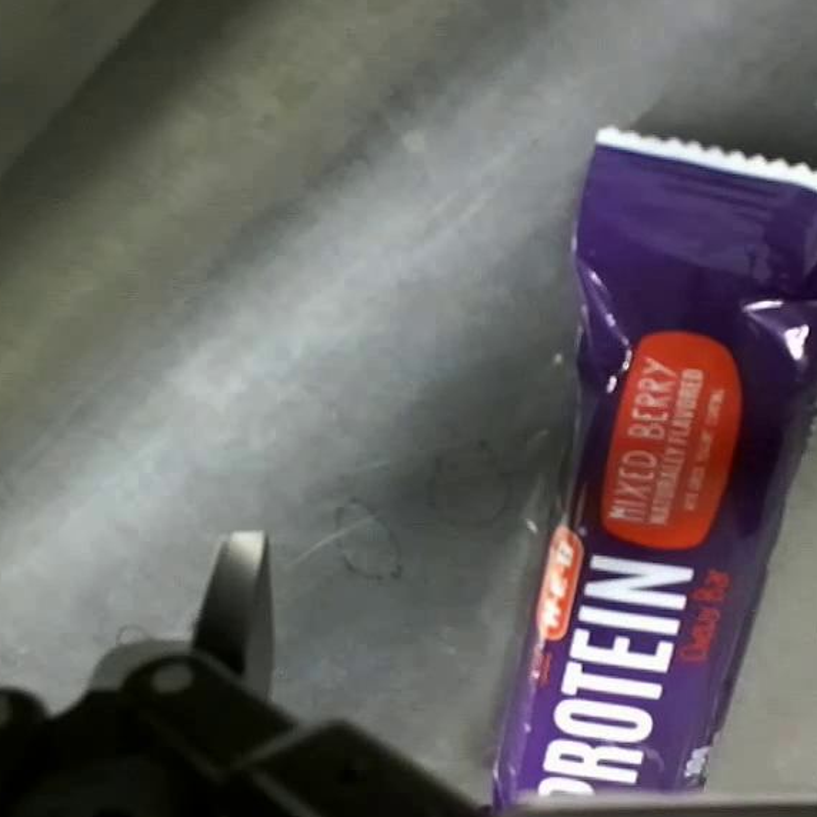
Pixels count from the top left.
Q1. If the hand sits mid-frame, which side of it, right or left, has less room to spare because of the red label at (683, 394)?
A1. Right

Q2. Pulling a blind down over this picture from the top, which disappears first: the red label at (683, 394) or the purple protein bar at (727, 242)?
A2. The purple protein bar

